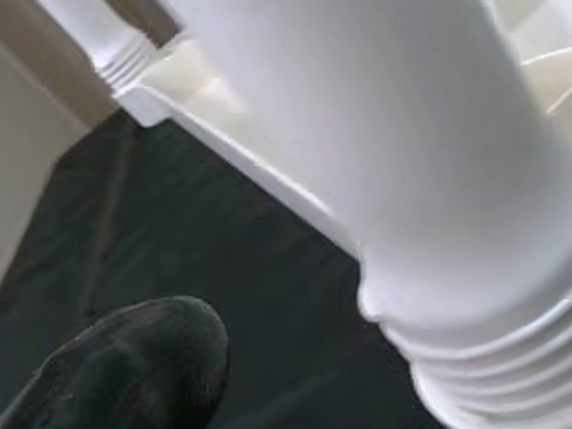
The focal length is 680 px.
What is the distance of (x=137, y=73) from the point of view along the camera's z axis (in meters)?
0.530

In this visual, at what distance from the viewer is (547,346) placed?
107 mm

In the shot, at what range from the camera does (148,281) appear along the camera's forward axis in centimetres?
40.7

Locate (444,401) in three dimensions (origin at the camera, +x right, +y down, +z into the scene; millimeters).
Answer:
(32, 38, 136)

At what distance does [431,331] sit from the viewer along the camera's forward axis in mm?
116

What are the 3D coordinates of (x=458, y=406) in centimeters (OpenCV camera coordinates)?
(3.4, 3.8, 13.1)

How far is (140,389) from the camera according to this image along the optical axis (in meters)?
0.076

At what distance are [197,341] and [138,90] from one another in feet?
1.509

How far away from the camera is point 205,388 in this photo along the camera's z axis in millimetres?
94

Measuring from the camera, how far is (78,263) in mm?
517

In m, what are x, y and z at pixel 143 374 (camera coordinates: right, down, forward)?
(-0.016, 0.018, 0.078)

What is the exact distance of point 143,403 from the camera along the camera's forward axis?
7.6cm

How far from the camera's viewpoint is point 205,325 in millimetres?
99
